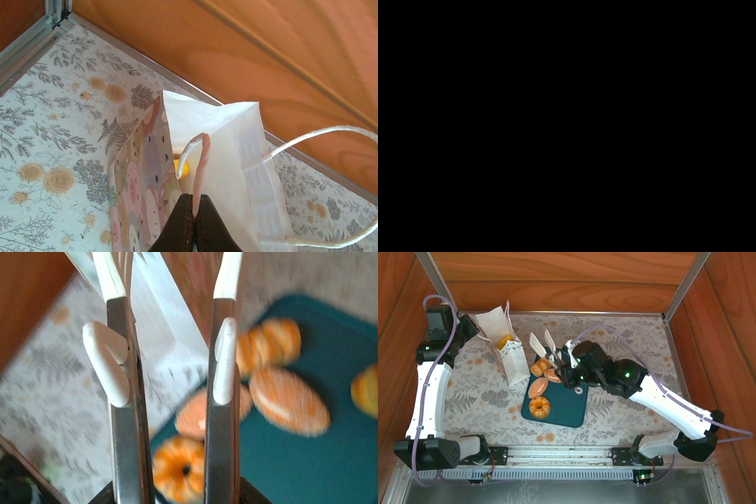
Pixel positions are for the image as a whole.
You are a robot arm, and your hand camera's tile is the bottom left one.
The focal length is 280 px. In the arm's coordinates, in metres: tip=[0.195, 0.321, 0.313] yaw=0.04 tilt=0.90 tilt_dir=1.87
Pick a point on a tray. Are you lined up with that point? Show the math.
Tray: pixel (339, 488)
Where the gripper would land, going straight down: (177, 491)
Gap right in the image: about 0.110 m
Gap up in the image: about 0.017 m
Image right, in the arm's axes = (cos(yaw), sin(yaw)) = (cos(0.04), sin(0.04)) = (0.999, 0.040)
Image up, in the arm's axes = (-sin(yaw), cos(yaw)) = (-0.040, 0.999)
Move = gap right * image right + gap up * image up = 0.110 * (0.999, 0.040) + 0.017 * (-0.040, 0.999) = (0.109, 0.021) m
New position = tip + move = (0.195, 0.321) + (0.109, 0.021) = (0.304, 0.342) m
Distance to move = sqrt(0.109^2 + 0.021^2) = 0.111 m
Lined up (within 0.02 m)? 0.111 >= 0.02, so no
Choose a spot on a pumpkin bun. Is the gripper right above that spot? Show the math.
Pumpkin bun: pixel (181, 472)
Where the gripper would land, going straight down: (177, 491)
Gap right in the image: about -0.080 m
Gap up in the image: about 0.043 m
Image right, in the arm's axes = (cos(yaw), sin(yaw)) = (cos(0.04), sin(0.04)) = (0.999, 0.040)
Image up, in the arm's axes = (-sin(yaw), cos(yaw)) = (-0.040, 0.999)
Move = gap right * image right + gap up * image up = -0.080 * (0.999, 0.040) + 0.043 * (-0.040, 0.999) = (-0.082, 0.040) m
New position = tip + move = (0.195, 0.321) + (-0.082, 0.040) = (0.113, 0.361) m
Distance to move = sqrt((-0.082)^2 + 0.040^2) = 0.091 m
Lined up (within 0.02 m)? 0.091 >= 0.02, so no
